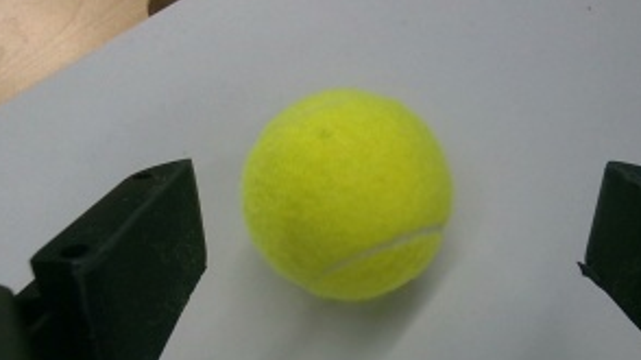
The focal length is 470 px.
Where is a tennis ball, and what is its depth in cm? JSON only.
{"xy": [345, 193], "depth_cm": 12.5}
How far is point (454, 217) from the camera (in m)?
0.19
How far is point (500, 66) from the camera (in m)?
0.23
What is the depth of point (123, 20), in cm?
25.5
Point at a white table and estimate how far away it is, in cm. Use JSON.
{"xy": [602, 64], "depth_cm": 24.0}
